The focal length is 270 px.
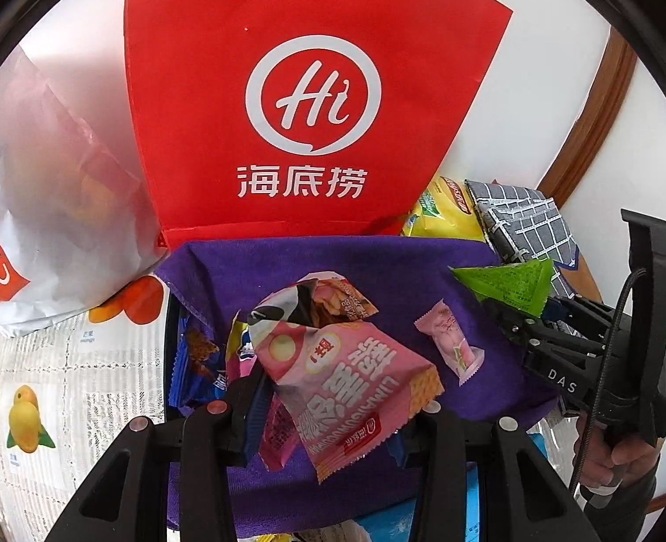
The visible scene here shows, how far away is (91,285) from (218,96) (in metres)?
0.173

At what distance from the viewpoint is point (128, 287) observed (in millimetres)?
196

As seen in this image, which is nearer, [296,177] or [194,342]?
[194,342]

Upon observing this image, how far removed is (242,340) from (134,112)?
0.158m

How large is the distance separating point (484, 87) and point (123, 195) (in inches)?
16.72

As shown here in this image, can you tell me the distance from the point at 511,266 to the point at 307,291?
15.9cm

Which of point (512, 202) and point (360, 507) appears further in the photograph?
point (512, 202)

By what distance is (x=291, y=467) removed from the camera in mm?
141

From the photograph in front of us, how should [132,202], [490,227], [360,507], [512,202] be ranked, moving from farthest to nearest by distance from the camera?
[512,202], [490,227], [132,202], [360,507]

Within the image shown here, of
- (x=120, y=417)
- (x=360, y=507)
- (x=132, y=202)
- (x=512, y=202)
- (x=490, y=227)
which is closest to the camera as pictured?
(x=360, y=507)

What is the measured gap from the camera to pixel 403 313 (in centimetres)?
23.7

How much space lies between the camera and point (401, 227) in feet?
0.864

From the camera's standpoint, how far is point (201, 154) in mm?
147

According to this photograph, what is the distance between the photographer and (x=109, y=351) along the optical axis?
6.13 inches

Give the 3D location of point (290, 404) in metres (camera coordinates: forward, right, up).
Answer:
(0.088, -0.015, -0.048)

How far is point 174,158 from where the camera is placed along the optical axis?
0.141 meters

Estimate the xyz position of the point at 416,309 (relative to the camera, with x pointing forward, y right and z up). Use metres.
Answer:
(0.243, 0.078, -0.035)

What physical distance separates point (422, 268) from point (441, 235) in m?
0.049

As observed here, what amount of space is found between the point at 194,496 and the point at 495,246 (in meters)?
0.366

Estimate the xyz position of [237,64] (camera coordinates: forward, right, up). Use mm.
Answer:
(108, -50, 113)

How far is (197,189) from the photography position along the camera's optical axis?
0.167 meters

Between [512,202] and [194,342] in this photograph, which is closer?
[194,342]

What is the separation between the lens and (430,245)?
266 mm
